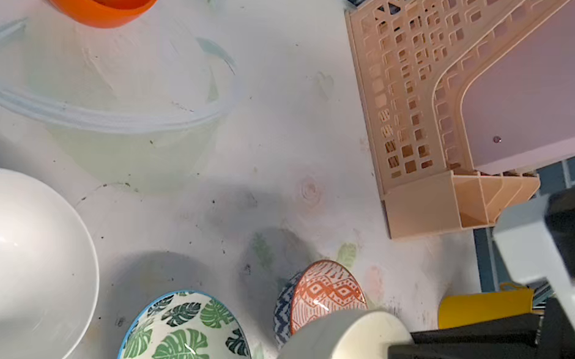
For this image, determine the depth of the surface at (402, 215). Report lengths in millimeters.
Measured from the camera, the surface at (402, 215) is 610 mm away.
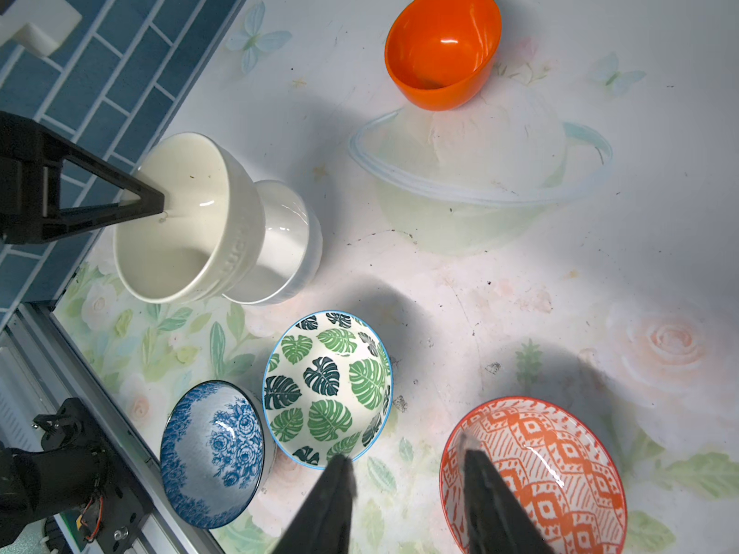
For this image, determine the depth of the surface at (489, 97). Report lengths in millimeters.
Measured from the camera, the surface at (489, 97) is 330 mm away.
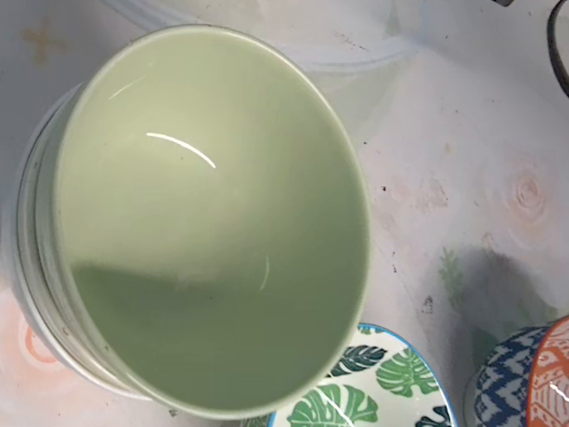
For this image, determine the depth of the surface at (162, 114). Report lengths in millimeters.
Measured from the camera, the surface at (162, 114) is 214 mm away.
